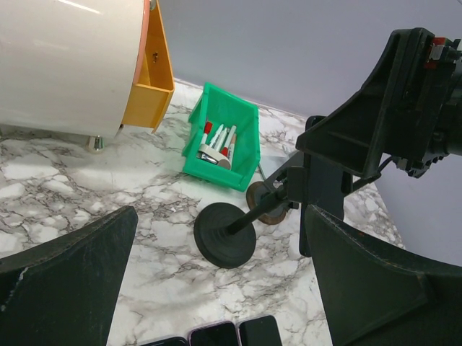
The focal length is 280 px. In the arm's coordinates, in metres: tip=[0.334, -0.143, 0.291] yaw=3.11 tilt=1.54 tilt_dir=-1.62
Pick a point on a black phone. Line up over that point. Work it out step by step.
Black phone: pixel (258, 331)
Going straight down, the gripper lands at: (112, 314)
Gap right in the image ~ 0.204 m
Gap up in the image ~ -0.005 m
Image right, in the arm's axes = (cos(yaw), sin(yaw)) = (cos(3.11), sin(3.11)) = (-1.000, 0.032)
Image up, in the arm's axes = (-sin(yaw), cos(yaw)) = (-0.032, -1.000)
Move = gap right * image right + gap up * image up = 0.204 * (-1.000, 0.032) + (-0.005) * (-0.032, -1.000) = (-0.204, 0.012) m
Goal = tip + move = (0.334, -0.143) + (-0.204, 0.012) = (0.130, -0.131) m
Distance to move = sqrt((-0.204)**2 + 0.012**2) = 0.204 m
Already lined up (within 0.02 m)? 0.204 >= 0.02, so no
